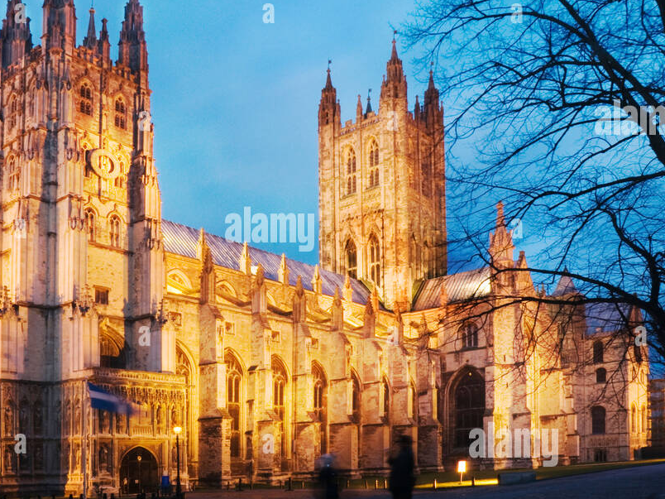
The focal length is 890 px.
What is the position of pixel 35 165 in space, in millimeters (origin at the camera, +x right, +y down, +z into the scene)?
(-15569, -4439, 45770)

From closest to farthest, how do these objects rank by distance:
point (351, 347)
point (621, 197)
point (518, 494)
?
point (621, 197) → point (518, 494) → point (351, 347)

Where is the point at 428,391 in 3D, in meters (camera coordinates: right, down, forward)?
(7.38, 11.06, 69.42)

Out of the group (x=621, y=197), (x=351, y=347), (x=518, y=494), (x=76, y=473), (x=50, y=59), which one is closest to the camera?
(x=621, y=197)

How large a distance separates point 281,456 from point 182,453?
9549mm

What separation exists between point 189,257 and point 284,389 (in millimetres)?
10626

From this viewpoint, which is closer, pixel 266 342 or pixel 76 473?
pixel 76 473

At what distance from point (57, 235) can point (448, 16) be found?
32.7 meters

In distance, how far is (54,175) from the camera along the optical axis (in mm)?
46532

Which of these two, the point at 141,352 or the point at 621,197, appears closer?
the point at 621,197

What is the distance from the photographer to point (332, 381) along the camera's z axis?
2438 inches

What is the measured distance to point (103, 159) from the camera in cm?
4994

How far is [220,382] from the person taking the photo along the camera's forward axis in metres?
49.2

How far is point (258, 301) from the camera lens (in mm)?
55223

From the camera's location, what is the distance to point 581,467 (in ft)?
173

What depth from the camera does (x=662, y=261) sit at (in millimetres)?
18310

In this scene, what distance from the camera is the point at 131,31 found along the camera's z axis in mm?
56349

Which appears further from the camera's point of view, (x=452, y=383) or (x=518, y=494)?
(x=452, y=383)

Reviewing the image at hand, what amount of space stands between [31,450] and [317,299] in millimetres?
29907

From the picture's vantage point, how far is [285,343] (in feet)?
192

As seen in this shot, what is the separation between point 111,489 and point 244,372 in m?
15.2

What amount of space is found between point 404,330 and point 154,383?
32080mm

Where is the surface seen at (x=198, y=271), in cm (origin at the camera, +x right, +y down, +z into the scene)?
(-857, 138, 5646)
